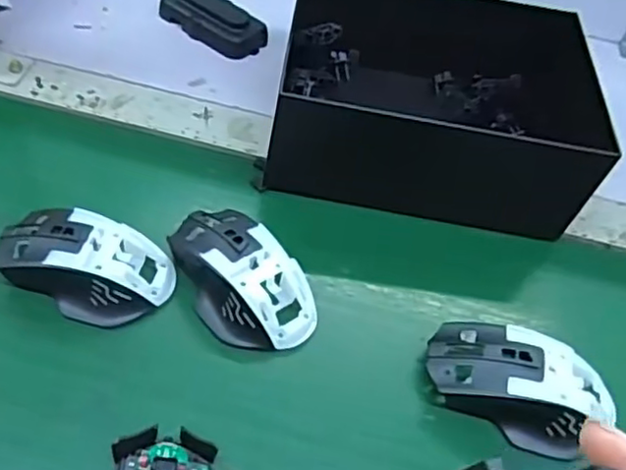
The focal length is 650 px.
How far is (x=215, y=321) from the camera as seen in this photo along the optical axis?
0.41 metres

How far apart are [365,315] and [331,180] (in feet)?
0.43

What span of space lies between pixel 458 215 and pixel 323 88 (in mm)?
159

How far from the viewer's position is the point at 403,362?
41.8cm

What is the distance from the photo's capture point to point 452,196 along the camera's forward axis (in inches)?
21.50

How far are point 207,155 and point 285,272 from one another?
5.84 inches

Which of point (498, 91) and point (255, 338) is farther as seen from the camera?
point (498, 91)

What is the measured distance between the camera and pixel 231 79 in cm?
58.1

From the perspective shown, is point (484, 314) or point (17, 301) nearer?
point (17, 301)

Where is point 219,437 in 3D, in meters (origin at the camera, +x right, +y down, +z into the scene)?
(-0.054, 0.116, 0.362)

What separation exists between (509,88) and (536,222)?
0.15 meters

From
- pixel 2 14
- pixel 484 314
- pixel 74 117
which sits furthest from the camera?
pixel 2 14

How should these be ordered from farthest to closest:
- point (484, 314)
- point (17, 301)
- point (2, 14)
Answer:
point (2, 14) > point (484, 314) > point (17, 301)

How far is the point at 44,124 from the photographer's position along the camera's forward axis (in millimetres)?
518

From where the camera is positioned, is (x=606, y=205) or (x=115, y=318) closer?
(x=115, y=318)

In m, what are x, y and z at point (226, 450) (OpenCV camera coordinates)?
(-0.049, 0.123, 0.357)

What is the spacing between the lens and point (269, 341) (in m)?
0.40

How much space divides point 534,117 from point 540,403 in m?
0.26

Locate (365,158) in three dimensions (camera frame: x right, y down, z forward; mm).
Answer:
(40, -60, 531)

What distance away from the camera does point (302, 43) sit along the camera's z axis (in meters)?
0.57

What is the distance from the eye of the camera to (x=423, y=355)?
0.42 meters

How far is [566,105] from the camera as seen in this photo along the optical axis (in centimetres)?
53.3

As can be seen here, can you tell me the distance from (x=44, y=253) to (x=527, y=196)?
1.166ft
